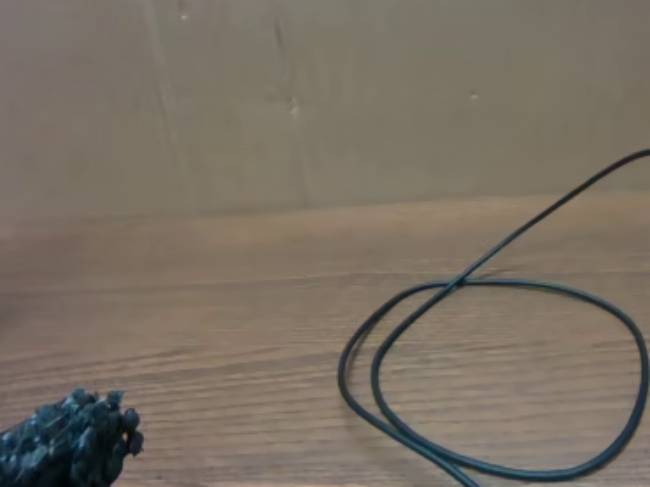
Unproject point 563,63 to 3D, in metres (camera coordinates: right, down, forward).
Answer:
(0.238, -0.180, 0.535)

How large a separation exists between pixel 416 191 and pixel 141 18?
347 millimetres

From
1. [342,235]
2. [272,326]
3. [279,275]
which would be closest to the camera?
[272,326]

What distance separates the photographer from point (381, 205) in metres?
0.646

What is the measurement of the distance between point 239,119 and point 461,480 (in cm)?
46.6

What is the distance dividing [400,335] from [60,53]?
501mm

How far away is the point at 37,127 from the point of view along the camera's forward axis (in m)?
0.705

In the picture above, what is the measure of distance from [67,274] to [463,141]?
43.6 centimetres

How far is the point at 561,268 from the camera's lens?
1.525 ft

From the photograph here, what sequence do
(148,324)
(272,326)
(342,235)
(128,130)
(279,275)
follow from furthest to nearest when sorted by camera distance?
(128,130), (342,235), (279,275), (148,324), (272,326)

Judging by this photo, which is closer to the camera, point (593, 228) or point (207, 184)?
point (593, 228)

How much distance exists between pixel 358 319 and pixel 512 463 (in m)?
0.177

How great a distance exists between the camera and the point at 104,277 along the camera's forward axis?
601 mm

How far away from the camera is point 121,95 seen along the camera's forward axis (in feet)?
2.176

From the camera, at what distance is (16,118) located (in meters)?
0.706

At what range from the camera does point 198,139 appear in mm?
665

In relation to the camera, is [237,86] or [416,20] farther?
[237,86]

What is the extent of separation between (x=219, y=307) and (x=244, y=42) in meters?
0.281

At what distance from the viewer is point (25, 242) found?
0.727 metres

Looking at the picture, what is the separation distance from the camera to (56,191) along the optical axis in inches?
29.10

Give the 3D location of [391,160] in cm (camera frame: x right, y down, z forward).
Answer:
(7.5, -9.2, 62.4)

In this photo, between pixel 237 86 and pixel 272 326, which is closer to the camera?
pixel 272 326

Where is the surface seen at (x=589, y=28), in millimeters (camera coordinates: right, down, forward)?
(257, -209, 515)
